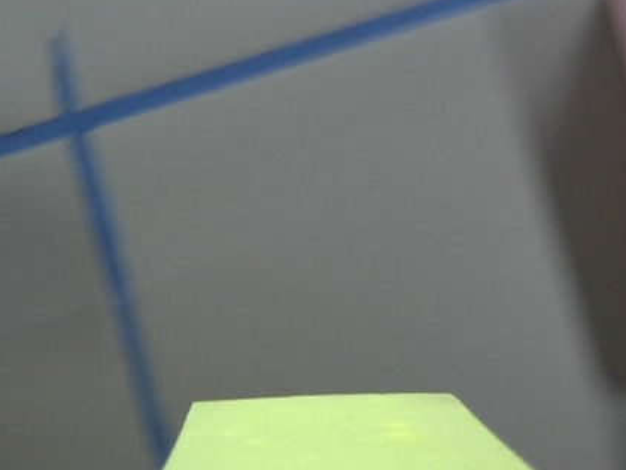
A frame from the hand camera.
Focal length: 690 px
Along the camera's viewing axis, the surface at column 112, row 141 is 12 in out.
Along the camera's viewing axis, the surface at column 58, row 157 is 12 in out.
Along the camera's viewing axis, the surface at column 391, row 431 is 5 in out.
Along the camera's viewing axis, the surface at column 274, row 121 is 12 in out.
Along the camera's viewing axis, the surface at column 111, row 309 is 12 in out.
Along the camera's viewing axis, the surface at column 316, row 269 is 12 in out.
